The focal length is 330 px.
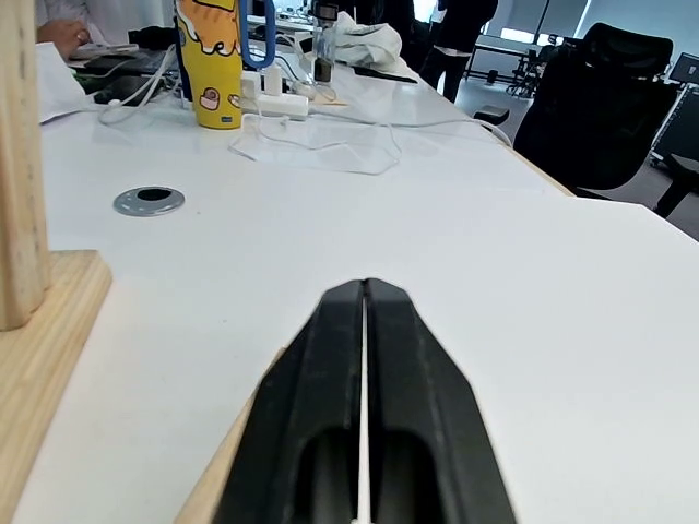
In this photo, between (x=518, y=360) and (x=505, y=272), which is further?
(x=505, y=272)

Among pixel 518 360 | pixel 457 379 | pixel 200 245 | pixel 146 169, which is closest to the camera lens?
pixel 457 379

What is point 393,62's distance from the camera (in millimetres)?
1298

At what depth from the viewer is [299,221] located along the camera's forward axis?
0.327 metres

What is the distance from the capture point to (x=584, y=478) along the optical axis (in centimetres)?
16.2

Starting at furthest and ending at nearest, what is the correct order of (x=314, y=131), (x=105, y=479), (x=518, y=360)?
(x=314, y=131), (x=518, y=360), (x=105, y=479)

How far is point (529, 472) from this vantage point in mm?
161

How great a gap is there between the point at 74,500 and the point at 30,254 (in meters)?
0.111

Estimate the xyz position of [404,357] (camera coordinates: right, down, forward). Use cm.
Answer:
(1.0, 1.6, 6.6)

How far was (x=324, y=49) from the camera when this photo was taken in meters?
0.935

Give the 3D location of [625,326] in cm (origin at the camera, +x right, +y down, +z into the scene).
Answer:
(21.1, 3.9, 25.9)

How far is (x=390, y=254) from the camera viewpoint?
0.298 metres

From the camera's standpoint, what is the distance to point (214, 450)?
151mm

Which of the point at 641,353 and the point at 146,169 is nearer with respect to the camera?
the point at 641,353

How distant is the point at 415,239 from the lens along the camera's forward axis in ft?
1.069

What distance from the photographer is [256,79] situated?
57.5 centimetres

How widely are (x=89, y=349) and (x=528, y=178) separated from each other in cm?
57.1

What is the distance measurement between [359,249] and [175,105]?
53.1cm

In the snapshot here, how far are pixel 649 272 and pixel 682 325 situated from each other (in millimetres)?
81

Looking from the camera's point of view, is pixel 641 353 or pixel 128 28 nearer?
pixel 641 353

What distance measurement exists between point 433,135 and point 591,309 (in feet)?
1.626

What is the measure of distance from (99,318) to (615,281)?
1.355 ft

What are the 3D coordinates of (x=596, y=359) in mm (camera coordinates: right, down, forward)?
(165, 56, 227)
